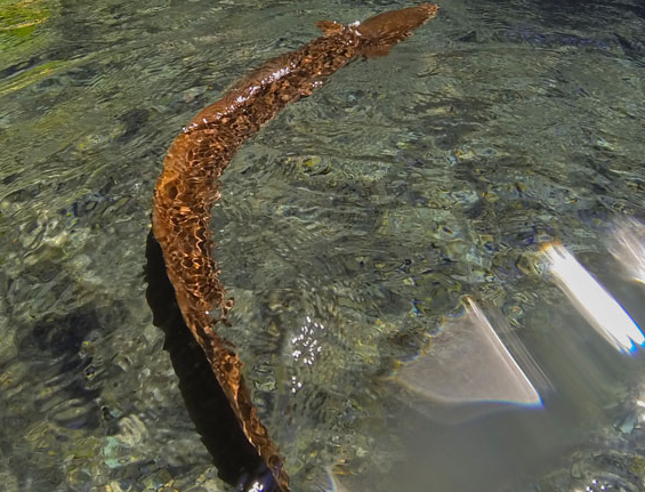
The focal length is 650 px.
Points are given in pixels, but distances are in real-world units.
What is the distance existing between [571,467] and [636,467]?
17 centimetres

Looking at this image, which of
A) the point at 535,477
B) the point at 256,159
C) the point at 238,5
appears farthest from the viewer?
the point at 238,5

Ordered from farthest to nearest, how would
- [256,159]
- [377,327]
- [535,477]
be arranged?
[256,159] > [377,327] > [535,477]

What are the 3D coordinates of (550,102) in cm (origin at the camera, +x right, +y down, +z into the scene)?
(125, -79, 355)

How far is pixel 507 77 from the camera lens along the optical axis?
377cm

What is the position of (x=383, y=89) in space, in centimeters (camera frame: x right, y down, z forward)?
(34, -88, 360)

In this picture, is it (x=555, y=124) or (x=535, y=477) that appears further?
(x=555, y=124)

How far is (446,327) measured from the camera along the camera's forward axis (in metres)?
2.25

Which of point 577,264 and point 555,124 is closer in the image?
point 577,264

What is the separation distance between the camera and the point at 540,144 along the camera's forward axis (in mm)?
3185

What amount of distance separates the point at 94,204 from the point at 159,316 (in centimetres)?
105

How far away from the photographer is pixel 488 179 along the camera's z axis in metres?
2.94

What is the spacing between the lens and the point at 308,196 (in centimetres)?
282

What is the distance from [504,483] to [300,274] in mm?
1007

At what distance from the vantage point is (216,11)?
4580mm

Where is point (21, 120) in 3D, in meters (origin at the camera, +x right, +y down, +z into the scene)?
(-1.59, -0.66, 3.36)

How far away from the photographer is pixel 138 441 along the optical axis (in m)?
1.85

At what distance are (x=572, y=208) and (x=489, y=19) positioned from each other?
220 centimetres

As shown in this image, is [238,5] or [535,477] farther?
[238,5]

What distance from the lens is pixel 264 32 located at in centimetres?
428

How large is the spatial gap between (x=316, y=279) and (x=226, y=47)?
224 cm

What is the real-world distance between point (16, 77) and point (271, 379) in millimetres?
2784

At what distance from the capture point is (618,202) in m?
2.82
